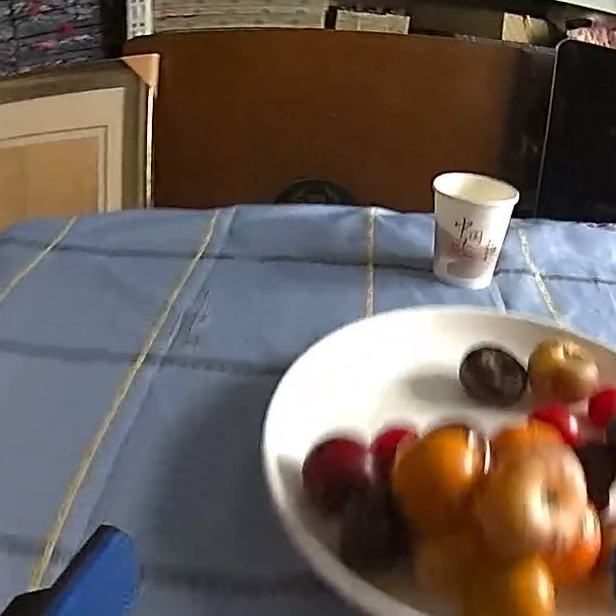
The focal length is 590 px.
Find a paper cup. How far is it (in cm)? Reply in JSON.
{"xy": [474, 205], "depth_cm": 45.0}
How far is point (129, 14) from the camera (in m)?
1.039
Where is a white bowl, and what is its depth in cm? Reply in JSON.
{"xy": [379, 372], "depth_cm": 36.3}
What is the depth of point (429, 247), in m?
0.555
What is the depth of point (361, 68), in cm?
113.5
